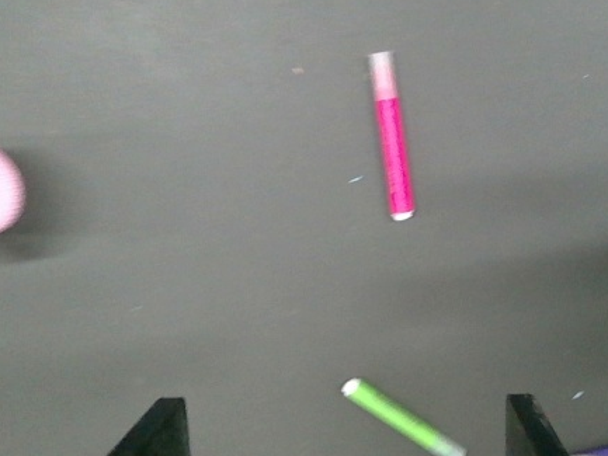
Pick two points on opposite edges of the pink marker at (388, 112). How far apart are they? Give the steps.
True span ≈ 13.3 cm
Endpoints: (380, 52), (404, 219)
Span in the image = sqrt((404 - 380)^2 + (219 - 52)^2) = 169 px
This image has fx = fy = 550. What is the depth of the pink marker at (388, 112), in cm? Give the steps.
Depth = focal length * true span / span in the image = 550 * 13.3 / 169 = 43.3 cm
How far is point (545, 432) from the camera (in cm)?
12.7
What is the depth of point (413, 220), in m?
0.457
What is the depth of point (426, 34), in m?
0.420
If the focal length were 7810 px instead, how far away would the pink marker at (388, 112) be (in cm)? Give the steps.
Depth = focal length * true span / span in the image = 7810 * 13.3 / 169 = 614.6 cm
